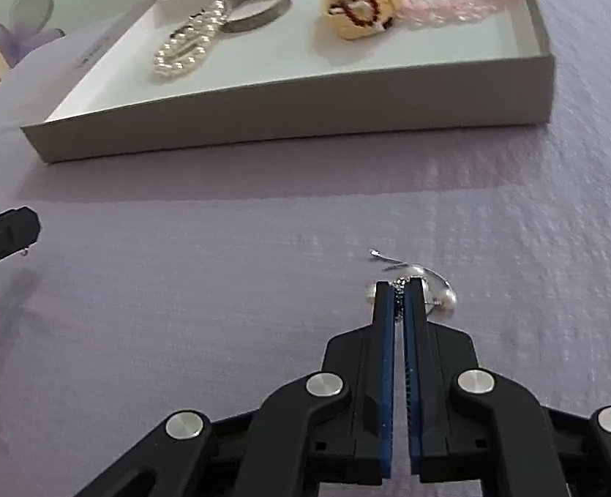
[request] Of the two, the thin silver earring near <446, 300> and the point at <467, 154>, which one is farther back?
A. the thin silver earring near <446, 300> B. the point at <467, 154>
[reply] B.
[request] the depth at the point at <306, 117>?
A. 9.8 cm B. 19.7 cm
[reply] B.
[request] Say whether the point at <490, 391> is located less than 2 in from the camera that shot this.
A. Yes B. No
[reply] B.
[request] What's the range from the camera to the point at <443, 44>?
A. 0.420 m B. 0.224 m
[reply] B.
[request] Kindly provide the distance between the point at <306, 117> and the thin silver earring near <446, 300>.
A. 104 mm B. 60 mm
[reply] A.
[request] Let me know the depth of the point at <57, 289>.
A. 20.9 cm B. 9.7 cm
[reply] A.
